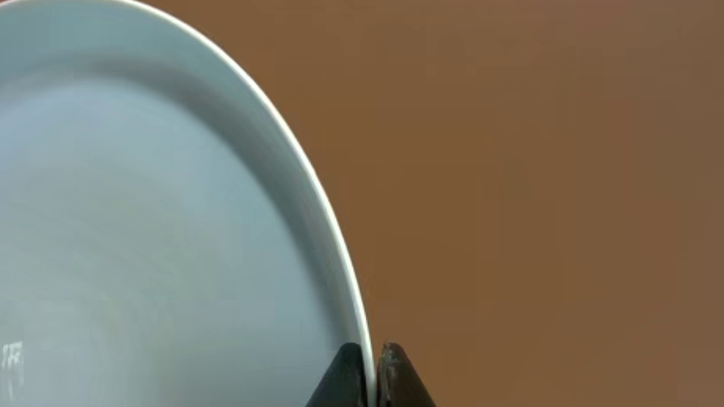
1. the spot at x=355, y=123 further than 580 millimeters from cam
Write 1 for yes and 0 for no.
0
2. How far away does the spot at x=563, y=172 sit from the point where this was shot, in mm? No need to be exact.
Estimated at 387 millimeters.
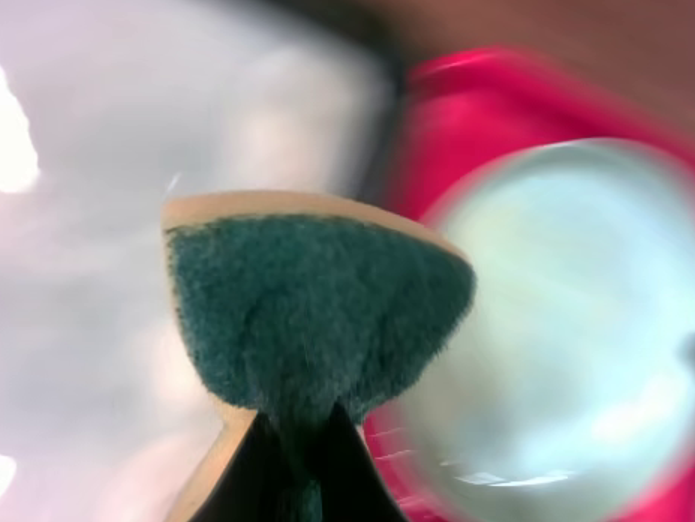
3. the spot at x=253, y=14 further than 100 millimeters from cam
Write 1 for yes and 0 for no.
1
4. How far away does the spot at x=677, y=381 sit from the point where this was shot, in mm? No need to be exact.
Estimated at 277 millimeters.
